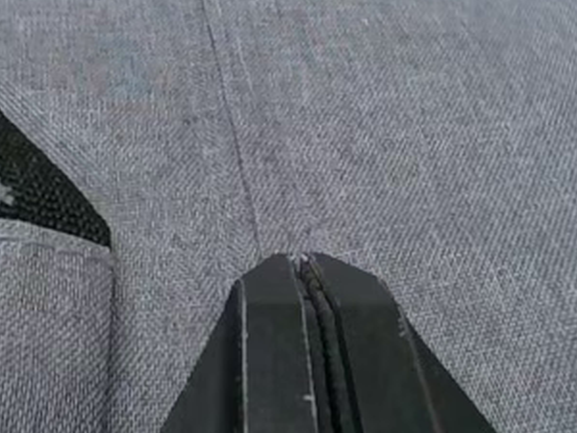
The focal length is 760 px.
Q: Guess how far the spot at pixel (377,6) is from the lens.
(1) 0.221 m
(2) 0.158 m
A: 2
Q: Camera distance of the spot at pixel (326,208)?
(1) 0.238 m
(2) 0.115 m
A: 2
Q: Give the depth of the spot at pixel (102,62) relative to the camera.
(1) 0.262 m
(2) 0.130 m
A: 2
Q: How far off is the spot at pixel (122,129) from whoever took this picture?
(1) 0.120 m
(2) 0.222 m
A: 1
Q: Compare the spot at pixel (29,214) with the spot at pixel (170,0): which one is closer to the camera?
(1) the spot at pixel (170,0)
(2) the spot at pixel (29,214)
A: 2
Q: How far into the scene is the spot at pixel (252,133), counting from the camera?
(1) 0.265 m
(2) 0.124 m
(3) 0.058 m
A: 2
Q: Checking: how far is the spot at pixel (326,208) from the spot at pixel (252,133)? Report lengths in m.
A: 0.019 m
